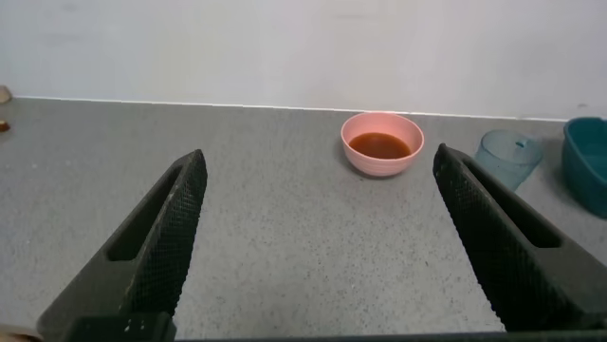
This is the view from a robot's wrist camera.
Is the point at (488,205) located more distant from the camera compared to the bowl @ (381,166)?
no

